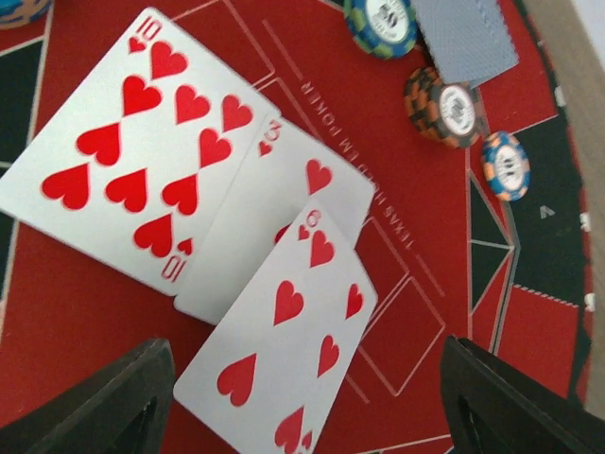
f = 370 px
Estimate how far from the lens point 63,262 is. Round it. The camera is 11 centimeters from point 63,262.
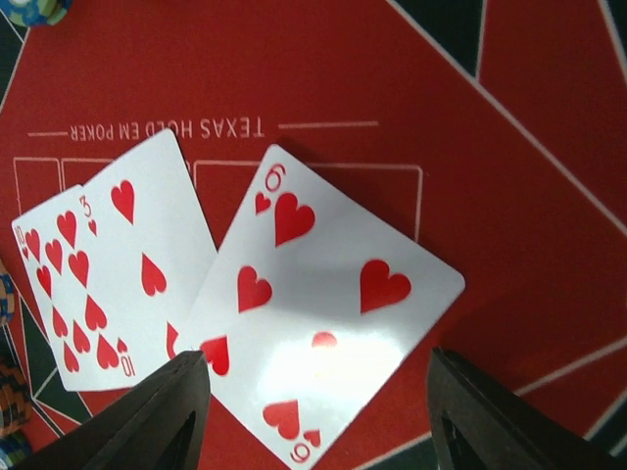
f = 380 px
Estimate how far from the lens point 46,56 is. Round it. The camera is 15 centimeters from point 46,56.
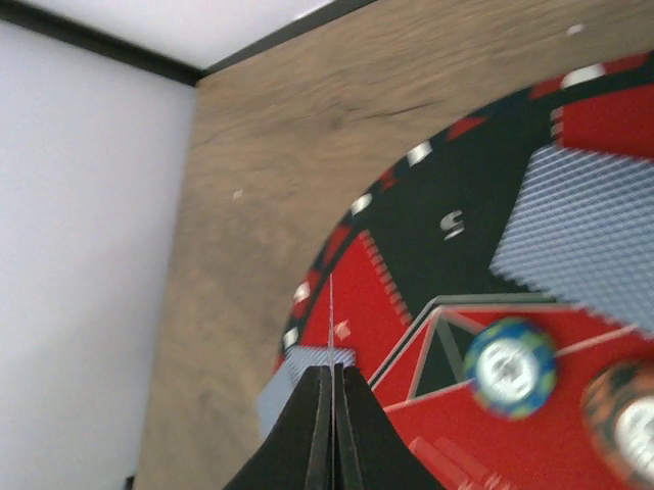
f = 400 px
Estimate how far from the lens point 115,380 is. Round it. The camera is 68 centimeters from point 115,380.
